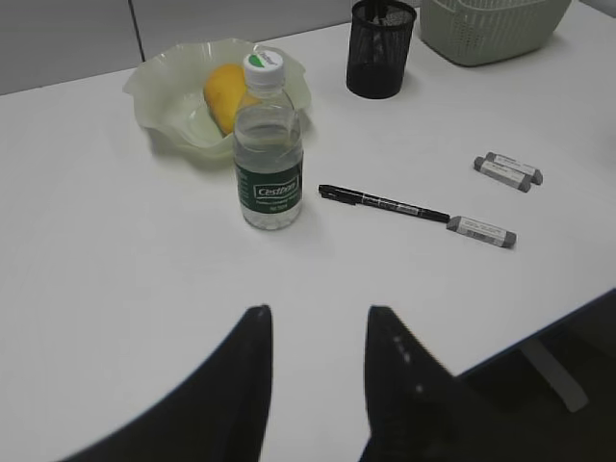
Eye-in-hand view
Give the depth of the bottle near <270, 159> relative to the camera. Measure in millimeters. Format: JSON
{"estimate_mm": 402}
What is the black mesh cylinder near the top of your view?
A pen holder
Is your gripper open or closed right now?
Open
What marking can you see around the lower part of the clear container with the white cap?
It has a dark green label band with white lettering on it.
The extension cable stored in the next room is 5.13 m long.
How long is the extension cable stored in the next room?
5.13 m
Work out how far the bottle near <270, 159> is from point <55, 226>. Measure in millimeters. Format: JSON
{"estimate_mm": 230}
